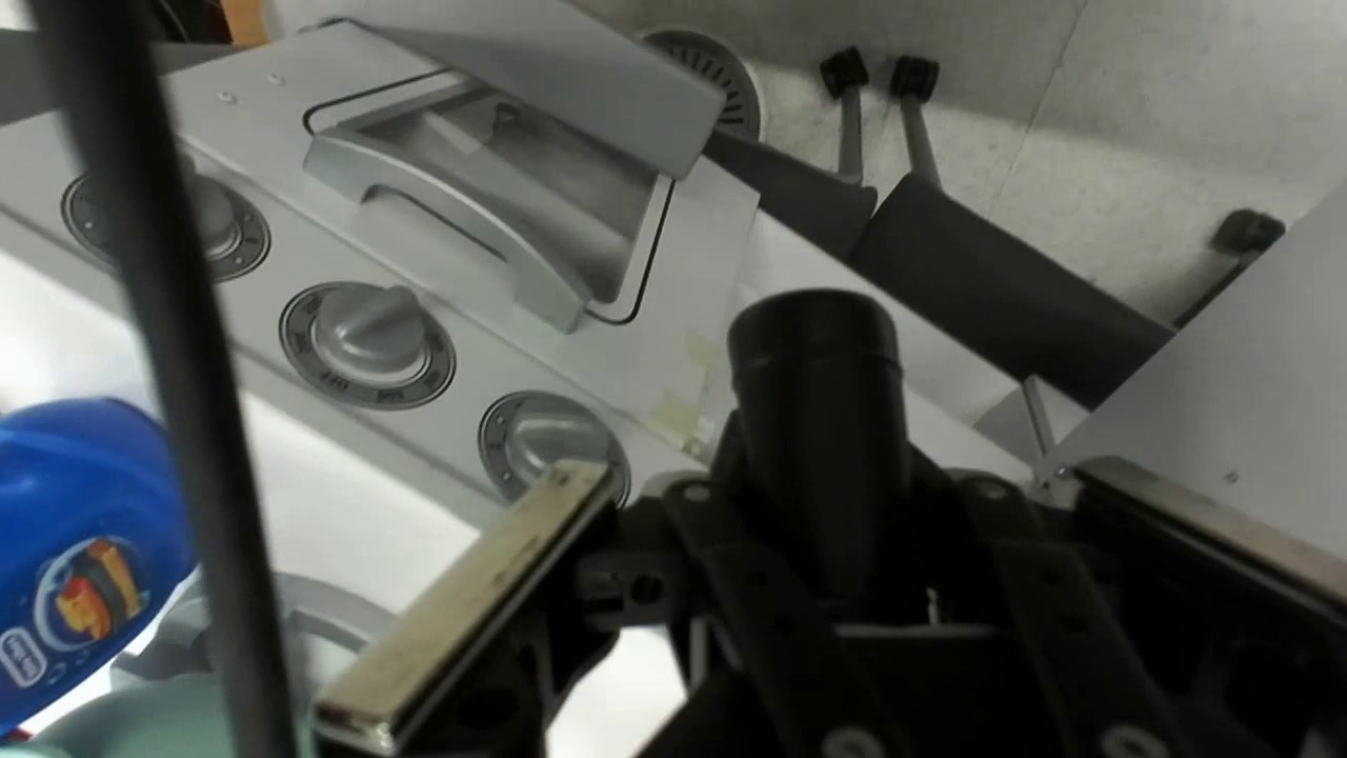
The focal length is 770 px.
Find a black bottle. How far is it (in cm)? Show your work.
Pixel: (816, 391)
Endpoints: (748, 466), (909, 448)
Apparent size = √((909 − 748)² + (466 − 448)²) = 162 px
Real size ≈ 2.8 cm
Distance from the camera = focal length × real size ÷ apparent size = 770 × 2.8 ÷ 162 = 13.3 cm
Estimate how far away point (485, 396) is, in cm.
27.2
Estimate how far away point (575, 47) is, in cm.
38.5
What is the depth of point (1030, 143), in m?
1.009
